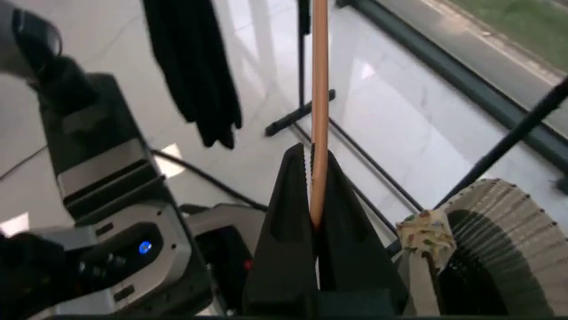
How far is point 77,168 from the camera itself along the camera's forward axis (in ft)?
1.639

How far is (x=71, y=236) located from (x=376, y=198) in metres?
0.976

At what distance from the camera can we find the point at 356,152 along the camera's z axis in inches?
47.61

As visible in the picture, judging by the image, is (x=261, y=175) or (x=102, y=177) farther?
(x=261, y=175)

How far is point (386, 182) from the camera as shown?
3.741 ft

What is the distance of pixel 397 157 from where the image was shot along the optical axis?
1180 mm

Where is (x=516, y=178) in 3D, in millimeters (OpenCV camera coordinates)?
(909, 64, 1103)

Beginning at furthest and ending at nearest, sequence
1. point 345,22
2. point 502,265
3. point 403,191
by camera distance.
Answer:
point 345,22 > point 403,191 > point 502,265

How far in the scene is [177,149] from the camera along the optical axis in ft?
4.279

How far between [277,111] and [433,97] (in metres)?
0.713

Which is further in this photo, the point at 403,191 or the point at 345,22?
the point at 345,22

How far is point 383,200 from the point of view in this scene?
3.649 ft

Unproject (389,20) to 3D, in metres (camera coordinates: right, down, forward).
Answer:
(0.551, -0.738, 1.477)

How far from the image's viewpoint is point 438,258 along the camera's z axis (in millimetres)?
643

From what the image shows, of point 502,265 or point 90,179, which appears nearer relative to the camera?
point 90,179

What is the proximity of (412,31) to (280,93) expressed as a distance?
0.739 metres

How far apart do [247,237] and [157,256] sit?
18.67 inches

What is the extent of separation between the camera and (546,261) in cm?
63.4

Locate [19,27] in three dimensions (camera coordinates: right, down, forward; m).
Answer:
(-0.415, -0.212, 0.442)

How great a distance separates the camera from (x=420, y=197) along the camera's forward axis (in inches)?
43.36

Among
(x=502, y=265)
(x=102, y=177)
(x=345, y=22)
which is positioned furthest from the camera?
(x=345, y=22)

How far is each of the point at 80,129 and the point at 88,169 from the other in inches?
3.90

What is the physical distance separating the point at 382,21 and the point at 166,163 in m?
1.297
